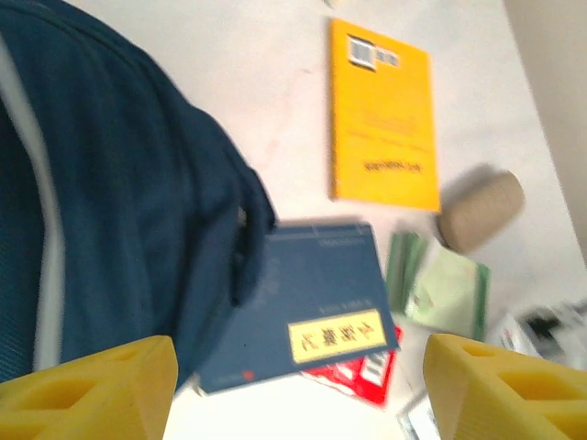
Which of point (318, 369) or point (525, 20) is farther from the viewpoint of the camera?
point (525, 20)

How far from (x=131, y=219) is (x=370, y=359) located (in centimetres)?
26.1

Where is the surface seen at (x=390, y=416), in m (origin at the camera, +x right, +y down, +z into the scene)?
(0.097, 0.199, 0.360)

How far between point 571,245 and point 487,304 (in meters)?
0.268

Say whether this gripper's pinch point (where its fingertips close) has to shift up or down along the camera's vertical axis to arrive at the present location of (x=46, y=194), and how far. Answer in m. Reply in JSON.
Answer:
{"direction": "up", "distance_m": 0.048}

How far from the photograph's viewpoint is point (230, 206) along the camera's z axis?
23.8 centimetres

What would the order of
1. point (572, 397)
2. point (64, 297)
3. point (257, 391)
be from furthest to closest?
point (257, 391) > point (64, 297) > point (572, 397)

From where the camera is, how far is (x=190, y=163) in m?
0.234

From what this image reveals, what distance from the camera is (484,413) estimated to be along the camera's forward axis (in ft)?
0.216

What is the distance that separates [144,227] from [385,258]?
26.2 centimetres

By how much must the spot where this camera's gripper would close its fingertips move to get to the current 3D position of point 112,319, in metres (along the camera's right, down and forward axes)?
(-0.100, 0.019, 0.100)

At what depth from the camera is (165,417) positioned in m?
0.088

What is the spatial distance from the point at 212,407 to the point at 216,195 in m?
0.171

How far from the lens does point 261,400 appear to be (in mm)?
302

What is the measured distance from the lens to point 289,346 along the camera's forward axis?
0.303 meters

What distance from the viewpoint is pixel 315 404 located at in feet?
1.063

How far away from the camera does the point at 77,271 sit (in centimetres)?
18.6

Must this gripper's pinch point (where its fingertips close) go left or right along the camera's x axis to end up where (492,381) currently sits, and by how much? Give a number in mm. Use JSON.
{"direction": "right", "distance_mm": 35}

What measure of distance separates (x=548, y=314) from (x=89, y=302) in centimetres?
37.4

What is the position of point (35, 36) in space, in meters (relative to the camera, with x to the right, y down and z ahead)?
(-0.142, -0.100, 0.196)

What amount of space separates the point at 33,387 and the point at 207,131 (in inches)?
8.03

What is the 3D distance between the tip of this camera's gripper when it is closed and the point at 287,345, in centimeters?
22.1

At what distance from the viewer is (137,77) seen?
0.227 meters

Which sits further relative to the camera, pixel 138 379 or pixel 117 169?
pixel 117 169

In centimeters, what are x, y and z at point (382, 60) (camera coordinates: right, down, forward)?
(10.5, -18.8, 42.2)

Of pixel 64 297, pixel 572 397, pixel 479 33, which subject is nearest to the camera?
pixel 572 397
